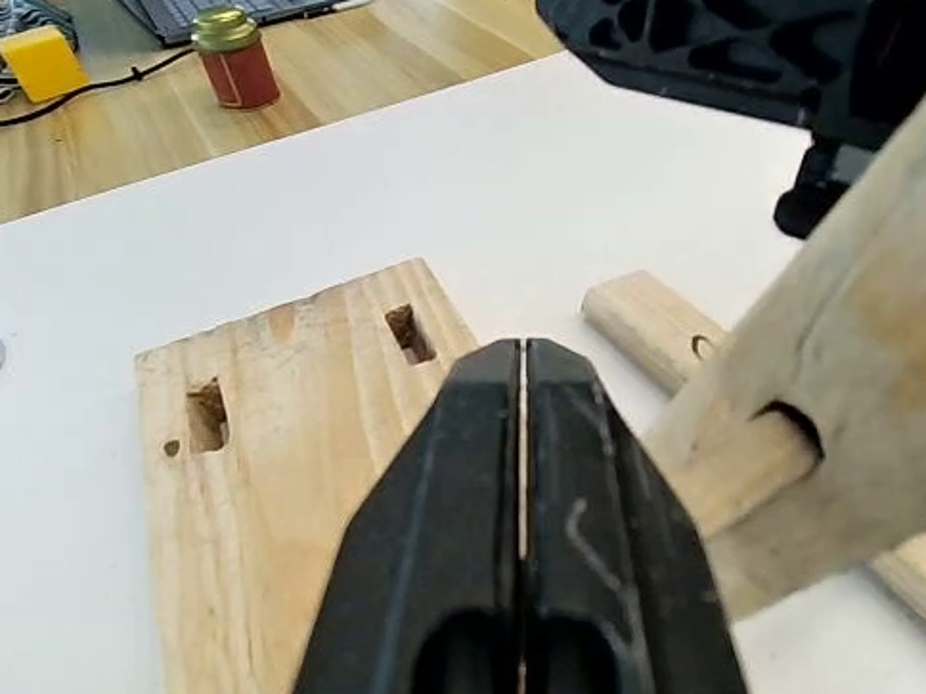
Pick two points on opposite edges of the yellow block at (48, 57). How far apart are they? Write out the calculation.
Actual span ≈ 5.2 cm
Edge pixels: (16, 77), (68, 46)
Span in the image = √((68 − 16)² + (77 − 46)²) = 61 px
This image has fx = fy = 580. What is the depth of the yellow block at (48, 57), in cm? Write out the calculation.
Depth = focal length × actual span / span in the image = 580 × 5.2 / 61 = 49.4 cm
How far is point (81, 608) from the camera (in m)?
0.21
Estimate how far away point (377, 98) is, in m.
0.51
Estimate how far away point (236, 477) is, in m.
0.21
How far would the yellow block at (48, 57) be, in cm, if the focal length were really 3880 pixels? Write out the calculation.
Depth = focal length × actual span / span in the image = 3880 × 5.2 / 61 = 330.8 cm
